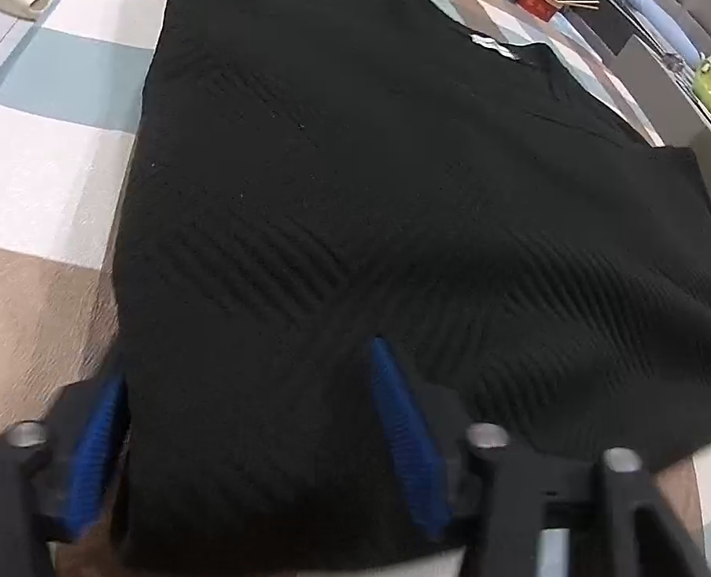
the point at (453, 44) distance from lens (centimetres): 35
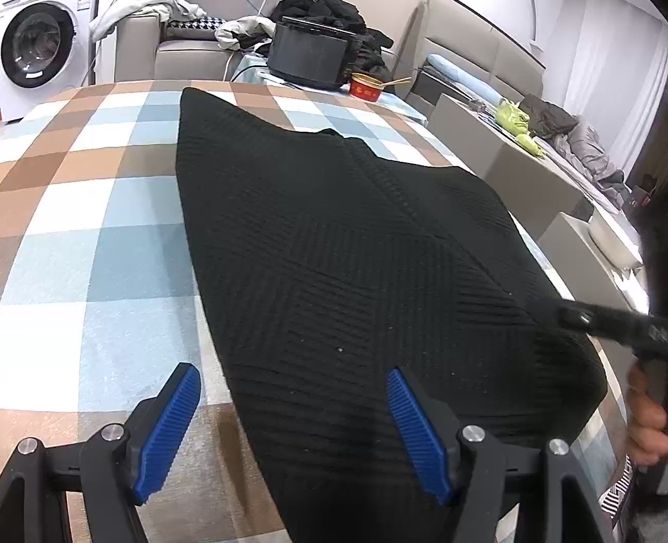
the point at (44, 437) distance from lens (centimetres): 9
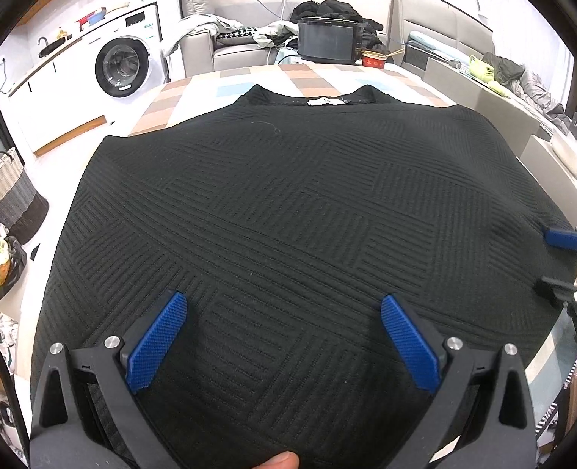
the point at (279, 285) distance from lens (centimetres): 13
